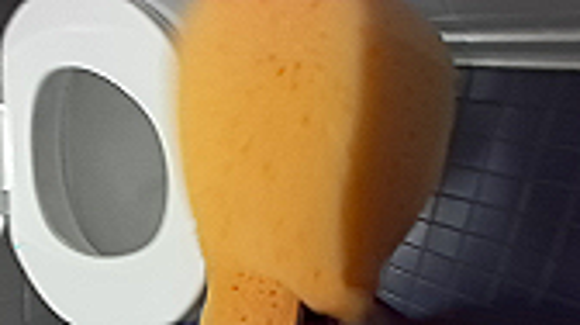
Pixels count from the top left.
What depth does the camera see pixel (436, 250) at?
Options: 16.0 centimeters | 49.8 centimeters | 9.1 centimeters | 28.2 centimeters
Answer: 49.8 centimeters
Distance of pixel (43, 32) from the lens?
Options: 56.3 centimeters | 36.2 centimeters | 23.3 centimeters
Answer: 36.2 centimeters
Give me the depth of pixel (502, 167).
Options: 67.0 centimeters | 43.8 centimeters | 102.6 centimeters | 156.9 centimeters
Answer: 43.8 centimeters
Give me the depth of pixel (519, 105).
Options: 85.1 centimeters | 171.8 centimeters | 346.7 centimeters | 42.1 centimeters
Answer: 42.1 centimeters
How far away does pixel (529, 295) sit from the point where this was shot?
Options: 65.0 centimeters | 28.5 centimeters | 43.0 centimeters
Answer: 43.0 centimeters
